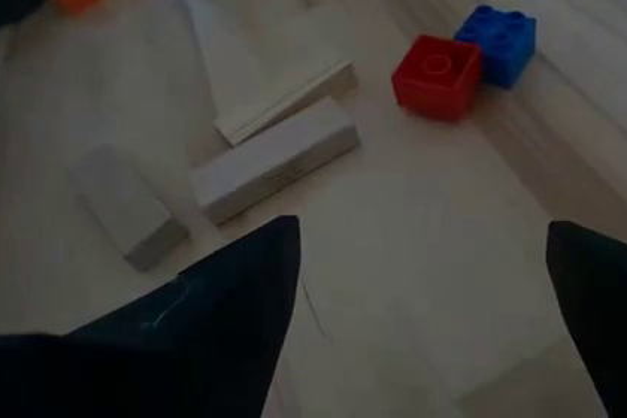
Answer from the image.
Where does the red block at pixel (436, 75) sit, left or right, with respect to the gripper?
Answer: Right.
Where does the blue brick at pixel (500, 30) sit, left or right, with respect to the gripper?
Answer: Right.
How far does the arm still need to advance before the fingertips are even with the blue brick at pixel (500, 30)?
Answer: 0.140 metres.
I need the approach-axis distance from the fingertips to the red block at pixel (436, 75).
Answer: 0.120 metres.
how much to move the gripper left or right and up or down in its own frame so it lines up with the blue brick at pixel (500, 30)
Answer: Right by 0.045 metres, then up by 0.029 metres.
